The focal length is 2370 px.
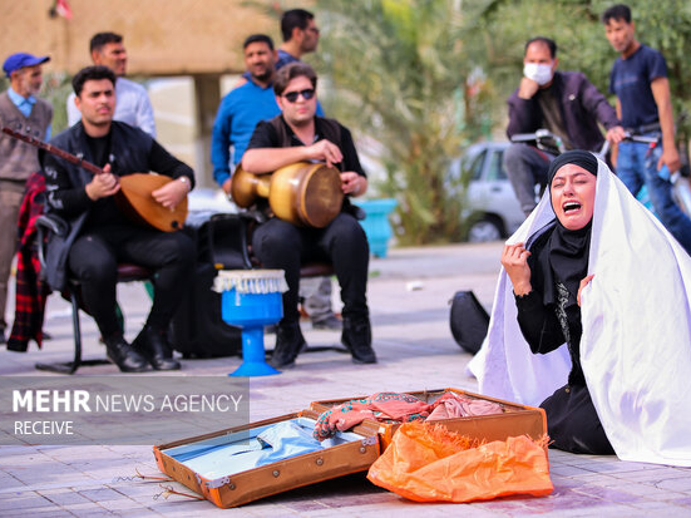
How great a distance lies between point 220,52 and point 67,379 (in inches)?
1162

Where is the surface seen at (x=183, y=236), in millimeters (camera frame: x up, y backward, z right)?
(140, -14735, -1006)

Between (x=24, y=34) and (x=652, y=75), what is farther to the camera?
(x=24, y=34)

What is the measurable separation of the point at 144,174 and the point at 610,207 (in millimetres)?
5922

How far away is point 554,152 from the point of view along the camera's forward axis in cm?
1618

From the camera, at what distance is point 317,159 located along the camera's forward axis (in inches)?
574

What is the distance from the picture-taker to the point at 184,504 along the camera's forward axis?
818cm

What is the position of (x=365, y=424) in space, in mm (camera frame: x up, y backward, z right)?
(-598, -8554, 72)

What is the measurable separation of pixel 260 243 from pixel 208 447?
5.38m

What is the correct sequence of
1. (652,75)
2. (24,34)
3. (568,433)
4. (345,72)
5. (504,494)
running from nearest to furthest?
1. (504,494)
2. (568,433)
3. (652,75)
4. (345,72)
5. (24,34)

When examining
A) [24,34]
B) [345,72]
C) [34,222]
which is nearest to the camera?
[34,222]

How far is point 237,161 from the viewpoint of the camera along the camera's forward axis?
17098 millimetres

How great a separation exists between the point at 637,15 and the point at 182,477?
16.8 metres

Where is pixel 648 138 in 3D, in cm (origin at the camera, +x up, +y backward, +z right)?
(86, -1699, 218)

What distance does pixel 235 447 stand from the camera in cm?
904

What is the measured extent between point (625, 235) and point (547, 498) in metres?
1.48

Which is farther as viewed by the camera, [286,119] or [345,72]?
[345,72]

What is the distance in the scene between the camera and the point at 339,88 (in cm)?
3618

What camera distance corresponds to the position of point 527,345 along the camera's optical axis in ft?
34.7

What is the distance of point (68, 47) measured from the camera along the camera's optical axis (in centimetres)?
4258

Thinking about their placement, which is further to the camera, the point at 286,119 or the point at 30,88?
the point at 30,88

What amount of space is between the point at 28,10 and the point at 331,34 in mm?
8792

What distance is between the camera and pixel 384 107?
118ft
